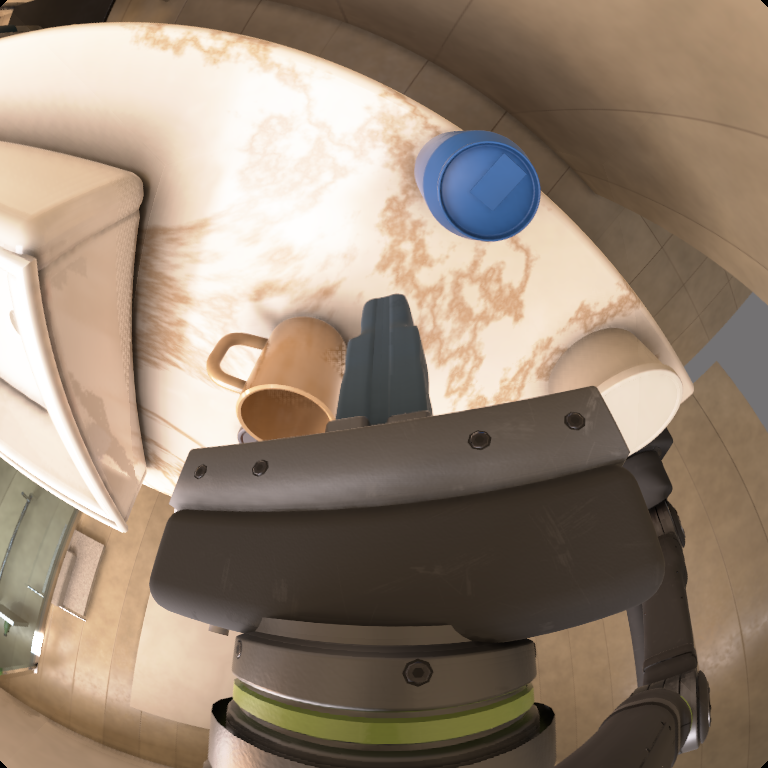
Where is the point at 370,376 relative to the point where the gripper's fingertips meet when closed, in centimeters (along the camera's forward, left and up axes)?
(-4.6, 0.7, -3.1)

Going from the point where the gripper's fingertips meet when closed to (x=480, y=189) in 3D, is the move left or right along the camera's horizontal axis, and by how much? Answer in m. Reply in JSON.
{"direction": "right", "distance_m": 0.038}

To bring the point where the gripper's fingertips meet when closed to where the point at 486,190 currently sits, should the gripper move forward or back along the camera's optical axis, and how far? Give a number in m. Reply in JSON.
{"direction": "back", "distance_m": 0.034}

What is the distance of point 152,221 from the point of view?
0.196 m

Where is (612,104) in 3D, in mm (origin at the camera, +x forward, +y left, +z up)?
(297, -382, 467)

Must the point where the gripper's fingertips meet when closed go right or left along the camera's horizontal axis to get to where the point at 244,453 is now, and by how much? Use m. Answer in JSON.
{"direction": "left", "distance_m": 0.038}

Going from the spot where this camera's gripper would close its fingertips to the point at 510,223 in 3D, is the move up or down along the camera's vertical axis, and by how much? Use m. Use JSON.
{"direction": "up", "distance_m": 0.039}

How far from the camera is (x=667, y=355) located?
276 millimetres

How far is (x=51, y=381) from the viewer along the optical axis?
0.138 metres

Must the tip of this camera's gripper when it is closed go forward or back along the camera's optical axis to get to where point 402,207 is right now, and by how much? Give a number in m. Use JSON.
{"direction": "forward", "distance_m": 0.050}

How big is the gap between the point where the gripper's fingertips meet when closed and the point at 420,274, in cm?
10.3

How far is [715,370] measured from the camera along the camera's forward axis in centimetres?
135.4

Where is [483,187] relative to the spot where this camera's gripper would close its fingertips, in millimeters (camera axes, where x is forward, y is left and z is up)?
(-35, -40, 50)

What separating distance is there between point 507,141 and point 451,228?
5.0 cm

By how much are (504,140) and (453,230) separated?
50 mm

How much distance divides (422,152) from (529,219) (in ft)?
0.250

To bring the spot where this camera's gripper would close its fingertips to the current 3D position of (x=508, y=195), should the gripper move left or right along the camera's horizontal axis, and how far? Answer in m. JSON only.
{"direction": "right", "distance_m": 0.052}

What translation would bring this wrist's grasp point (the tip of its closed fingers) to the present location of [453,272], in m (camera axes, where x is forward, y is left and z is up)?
(0.084, -0.051, 0.052)

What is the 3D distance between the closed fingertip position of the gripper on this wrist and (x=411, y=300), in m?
0.110

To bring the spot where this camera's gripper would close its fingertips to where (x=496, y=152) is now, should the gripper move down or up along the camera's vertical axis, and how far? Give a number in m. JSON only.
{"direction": "up", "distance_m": 0.063}
